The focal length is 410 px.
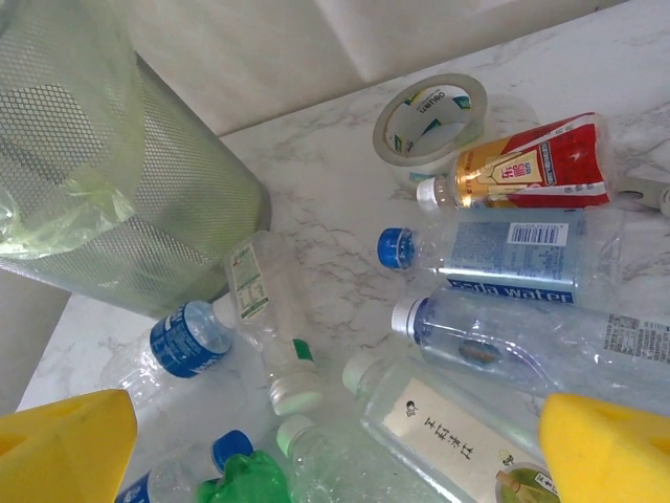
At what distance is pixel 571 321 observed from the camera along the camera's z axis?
0.723 feet

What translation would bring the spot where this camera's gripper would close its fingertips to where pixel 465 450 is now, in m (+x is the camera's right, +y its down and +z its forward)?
(0.067, 0.065, 0.119)

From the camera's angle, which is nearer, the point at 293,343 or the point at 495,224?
the point at 495,224

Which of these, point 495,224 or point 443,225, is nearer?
point 495,224

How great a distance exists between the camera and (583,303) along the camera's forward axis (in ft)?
0.759

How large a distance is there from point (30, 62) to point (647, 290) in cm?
40.6

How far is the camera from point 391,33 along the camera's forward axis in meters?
0.437

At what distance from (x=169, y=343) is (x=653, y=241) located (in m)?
0.384

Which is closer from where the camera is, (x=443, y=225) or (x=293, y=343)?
(x=443, y=225)

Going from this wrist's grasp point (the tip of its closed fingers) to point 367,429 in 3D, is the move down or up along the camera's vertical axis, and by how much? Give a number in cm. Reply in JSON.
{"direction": "down", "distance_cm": 7.0}

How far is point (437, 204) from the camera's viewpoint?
1.044ft

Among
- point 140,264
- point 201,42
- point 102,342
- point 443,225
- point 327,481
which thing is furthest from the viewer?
point 102,342

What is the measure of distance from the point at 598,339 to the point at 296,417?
0.210 meters

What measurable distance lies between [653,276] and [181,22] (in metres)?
0.512

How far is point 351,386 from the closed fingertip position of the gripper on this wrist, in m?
0.198

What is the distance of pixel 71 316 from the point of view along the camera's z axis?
2.024 ft

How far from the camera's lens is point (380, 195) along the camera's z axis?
1.329ft

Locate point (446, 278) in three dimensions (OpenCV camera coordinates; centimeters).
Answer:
(7.4, 1.5, 27.3)

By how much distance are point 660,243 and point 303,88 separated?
0.418 metres

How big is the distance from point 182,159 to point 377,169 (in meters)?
0.188

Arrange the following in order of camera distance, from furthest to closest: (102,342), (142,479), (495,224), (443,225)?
(102,342)
(142,479)
(443,225)
(495,224)

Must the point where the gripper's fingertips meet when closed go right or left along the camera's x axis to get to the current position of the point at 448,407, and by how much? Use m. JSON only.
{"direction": "right", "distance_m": 0.062}

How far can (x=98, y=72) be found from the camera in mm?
290

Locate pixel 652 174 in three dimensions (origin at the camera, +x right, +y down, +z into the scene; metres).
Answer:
(0.219, -0.055, 0.281)

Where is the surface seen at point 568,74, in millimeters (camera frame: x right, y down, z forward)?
(203, -156, 354)

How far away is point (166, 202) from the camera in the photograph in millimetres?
353

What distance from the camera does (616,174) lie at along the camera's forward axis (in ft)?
0.901
